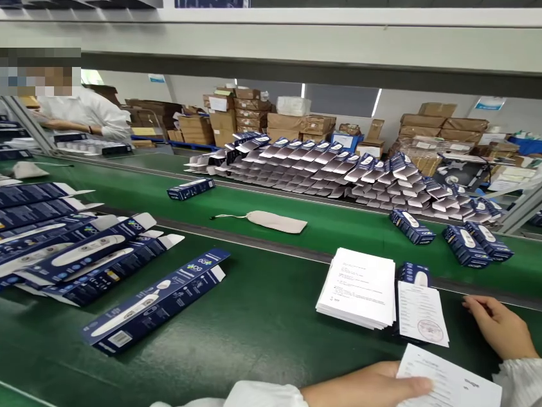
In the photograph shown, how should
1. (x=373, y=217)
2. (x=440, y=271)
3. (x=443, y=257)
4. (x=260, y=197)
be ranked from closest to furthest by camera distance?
(x=440, y=271) → (x=443, y=257) → (x=373, y=217) → (x=260, y=197)

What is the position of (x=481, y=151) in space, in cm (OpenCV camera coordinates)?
(353.2, -117.8, 287.0)

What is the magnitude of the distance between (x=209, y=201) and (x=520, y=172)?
4627mm

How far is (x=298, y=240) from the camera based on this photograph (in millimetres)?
536

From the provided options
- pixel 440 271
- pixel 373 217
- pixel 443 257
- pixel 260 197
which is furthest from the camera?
pixel 260 197

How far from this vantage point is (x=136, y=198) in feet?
2.615

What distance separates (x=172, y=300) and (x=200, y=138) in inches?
189.05

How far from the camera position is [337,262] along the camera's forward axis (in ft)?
1.098

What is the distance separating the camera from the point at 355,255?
0.346 metres

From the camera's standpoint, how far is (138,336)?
32.0 cm

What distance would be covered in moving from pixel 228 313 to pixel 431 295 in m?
0.348

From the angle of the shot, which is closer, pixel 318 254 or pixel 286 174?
pixel 318 254

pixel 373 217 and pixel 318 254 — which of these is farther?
pixel 373 217

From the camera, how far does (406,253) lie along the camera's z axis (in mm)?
466

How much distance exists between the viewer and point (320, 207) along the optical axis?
70.1 centimetres

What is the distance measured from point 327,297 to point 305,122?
335.6 centimetres

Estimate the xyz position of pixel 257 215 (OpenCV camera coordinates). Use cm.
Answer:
(-3.5, 4.8, 61.2)

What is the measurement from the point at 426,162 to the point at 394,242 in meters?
3.237

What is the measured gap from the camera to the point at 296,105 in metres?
3.147

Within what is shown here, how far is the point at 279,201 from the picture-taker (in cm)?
76.5

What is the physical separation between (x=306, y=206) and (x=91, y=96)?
184.1cm

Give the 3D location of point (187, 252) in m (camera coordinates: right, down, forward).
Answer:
(-0.189, 0.153, 0.511)

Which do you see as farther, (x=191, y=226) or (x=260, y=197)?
(x=260, y=197)
